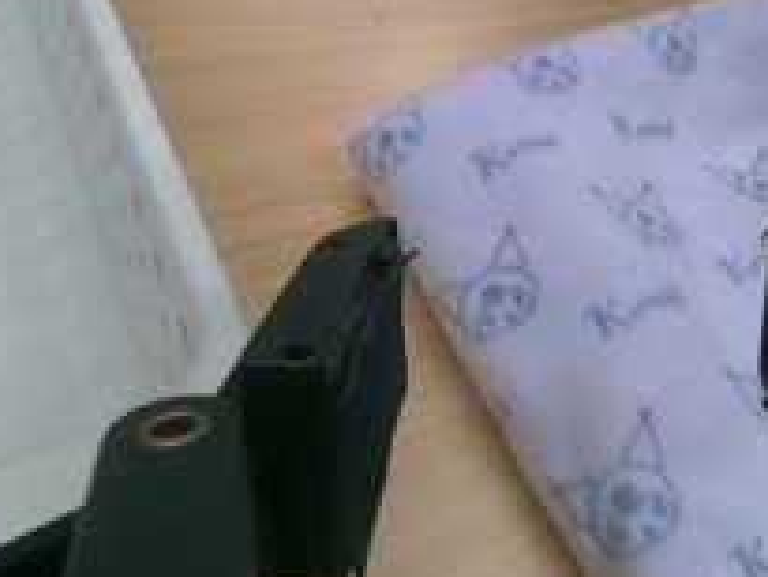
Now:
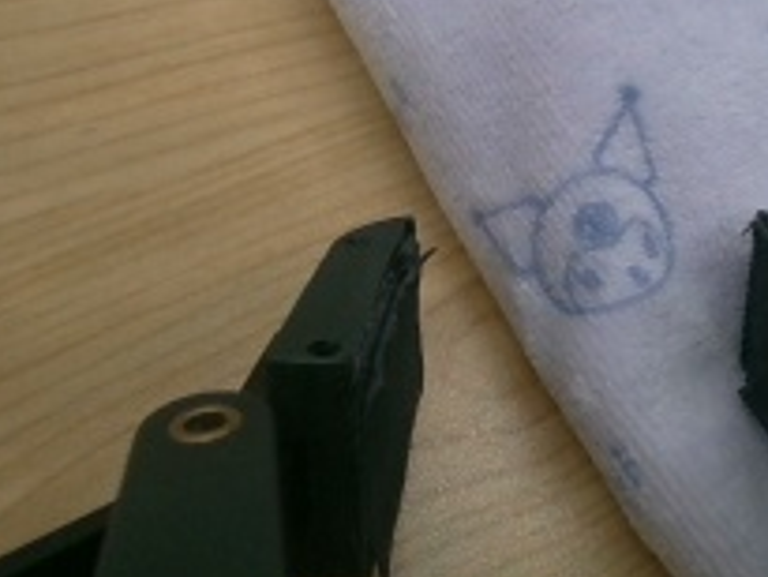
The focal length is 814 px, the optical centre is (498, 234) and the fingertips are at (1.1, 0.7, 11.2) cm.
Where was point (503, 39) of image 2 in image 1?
[567, 379]
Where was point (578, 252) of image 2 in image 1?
[614, 518]
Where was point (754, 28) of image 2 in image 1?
[716, 372]
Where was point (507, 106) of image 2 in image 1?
[572, 422]
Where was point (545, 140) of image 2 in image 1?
[595, 445]
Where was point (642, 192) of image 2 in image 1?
[655, 474]
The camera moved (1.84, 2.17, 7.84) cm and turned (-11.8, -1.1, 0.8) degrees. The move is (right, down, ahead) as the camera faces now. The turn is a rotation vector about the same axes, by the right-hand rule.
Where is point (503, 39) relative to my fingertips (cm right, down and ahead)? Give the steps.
Same point in image 1: (567, 379)
Lens distortion: small
With the camera's turn undone = (567, 379) rotated by (11.8, 1.1, -0.8) degrees = (582, 209)
Parallax in y = 209 - 39 = 170 px
Pixels from centre = 209 - 234 = -25 px
Depth = (focal length · move down - pixels from centre · move ahead) / parallax = (814 · 2.17 - (-25) · 7.84) / 170 = (1766.38 - (-196)) / 170 = 1962.38 / 170 = 11.5 cm
Right of the camera = (x - centre x) · depth / focal length = (503 - 498) · 11.5 / 814 = 0.1 cm
Down from the camera = (y - centre y) · depth / focal length = (39 - 234) · 11.5 / 814 = -2.8 cm
Offset = (right, down, depth) - fingertips = (0.1, -2.8, 11.5) - (1.1, 0.7, 11.2) = (-1.0, -3.5, 0.3) cm
Between the fingers? no
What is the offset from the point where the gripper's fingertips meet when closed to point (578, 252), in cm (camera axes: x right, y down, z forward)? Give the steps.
Same point in image 1: (614, 518)
Lens distortion: small
With the camera's turn undone = (614, 518) rotated by (11.8, 1.1, -0.8) degrees = (627, 339)
Parallax in y = 339 - 252 = 87 px
Pixels from centre = 339 - 234 = 105 px
Depth = (focal length · move down - pixels from centre · move ahead) / parallax = (814 · 2.17 - 105 · 7.84) / 87 = (1766.38 - 823.2) / 87 = 943.18 / 87 = 10.8 cm
Right of the camera = (x - centre x) · depth / focal length = (578 - 498) · 10.8 / 814 = 1.1 cm
Down from the camera = (y - centre y) · depth / focal length = (252 - 234) · 10.8 / 814 = 0.2 cm
Offset = (right, down, depth) - fingertips = (1.1, 0.2, 10.8) - (1.1, 0.7, 11.2) = (0.0, -0.5, -0.4) cm
Between the fingers? yes
